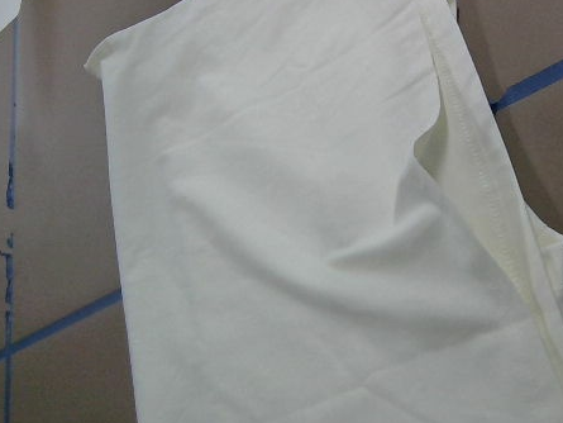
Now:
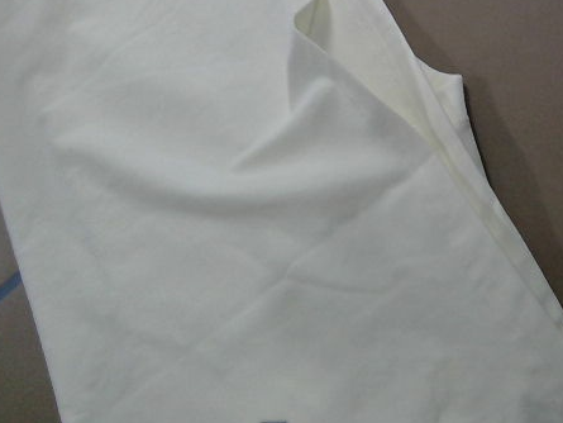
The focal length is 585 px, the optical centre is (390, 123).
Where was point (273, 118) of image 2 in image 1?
[375, 224]
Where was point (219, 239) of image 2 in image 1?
[306, 327]
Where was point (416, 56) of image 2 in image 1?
[527, 204]
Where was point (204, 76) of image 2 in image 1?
[316, 162]
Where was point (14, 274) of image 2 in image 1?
[117, 290]
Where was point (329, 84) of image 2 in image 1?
[436, 212]
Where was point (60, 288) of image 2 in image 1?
[155, 325]
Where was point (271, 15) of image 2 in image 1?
[388, 121]
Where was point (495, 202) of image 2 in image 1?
out of view
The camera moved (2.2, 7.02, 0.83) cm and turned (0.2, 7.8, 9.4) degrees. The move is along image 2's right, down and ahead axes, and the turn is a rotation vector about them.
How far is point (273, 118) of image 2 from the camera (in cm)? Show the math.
In image 1: (375, 224)
Lens distortion: small
Corrected for the turn = (375, 224) rotated by (-0.2, -7.8, -9.4) degrees = (312, 235)
Shift in y = 235 - 118 = 117 px
Pixels from centre = 235 - 123 = 112 px
Depth = (focal length * move down - pixels from centre * move ahead) / shift = (585 * 7.02 - 112 * 0.83) / 117 = (4106.7 - 92.96) / 117 = 4013.74 / 117 = 34.3 cm
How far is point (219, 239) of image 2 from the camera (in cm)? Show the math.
In image 1: (306, 327)
Lens distortion: small
Corrected for the turn = (306, 327) rotated by (-0.2, -7.8, -9.4) degrees = (259, 352)
Shift in y = 352 - 239 = 113 px
Pixels from centre = 352 - 123 = 229 px
Depth = (focal length * move down - pixels from centre * move ahead) / shift = (585 * 7.02 - 229 * 0.83) / 113 = (4106.7 - 190.07) / 113 = 3916.63 / 113 = 34.7 cm
